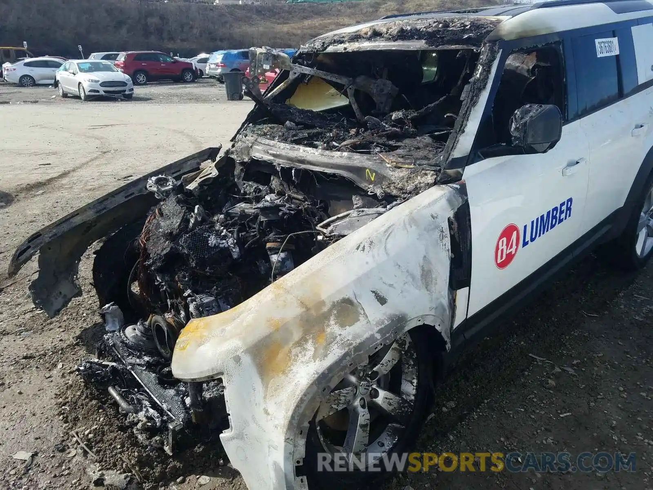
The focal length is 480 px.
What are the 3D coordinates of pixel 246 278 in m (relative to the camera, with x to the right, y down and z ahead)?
(-0.46, 0.19, 2.70)

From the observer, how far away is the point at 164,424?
2473 mm

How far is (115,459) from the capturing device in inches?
96.9

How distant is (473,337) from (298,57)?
9.04 feet

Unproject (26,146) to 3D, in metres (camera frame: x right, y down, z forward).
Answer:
(-6.53, -2.15, 10.37)

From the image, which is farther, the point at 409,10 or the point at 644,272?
the point at 409,10

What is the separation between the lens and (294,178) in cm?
306

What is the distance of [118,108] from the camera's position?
1667 centimetres

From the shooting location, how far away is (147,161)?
8.91 meters

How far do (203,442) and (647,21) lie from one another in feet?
14.5

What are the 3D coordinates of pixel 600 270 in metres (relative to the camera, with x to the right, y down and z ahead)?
(2.42, 0.23, 4.21)

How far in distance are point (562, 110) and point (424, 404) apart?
1955 millimetres

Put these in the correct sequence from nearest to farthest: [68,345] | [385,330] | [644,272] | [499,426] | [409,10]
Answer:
[385,330] < [499,426] < [68,345] < [644,272] < [409,10]

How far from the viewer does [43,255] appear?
3.03 metres

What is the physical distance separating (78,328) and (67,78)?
19.6m

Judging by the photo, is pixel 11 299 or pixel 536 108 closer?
pixel 536 108

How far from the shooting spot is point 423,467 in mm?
2412

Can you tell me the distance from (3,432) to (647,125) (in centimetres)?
476

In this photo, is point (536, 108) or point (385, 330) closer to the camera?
point (385, 330)

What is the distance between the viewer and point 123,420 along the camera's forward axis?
8.81ft

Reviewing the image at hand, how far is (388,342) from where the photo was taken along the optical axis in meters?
1.89

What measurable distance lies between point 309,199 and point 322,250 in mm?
925

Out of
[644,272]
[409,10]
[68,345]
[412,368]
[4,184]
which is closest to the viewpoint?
[412,368]
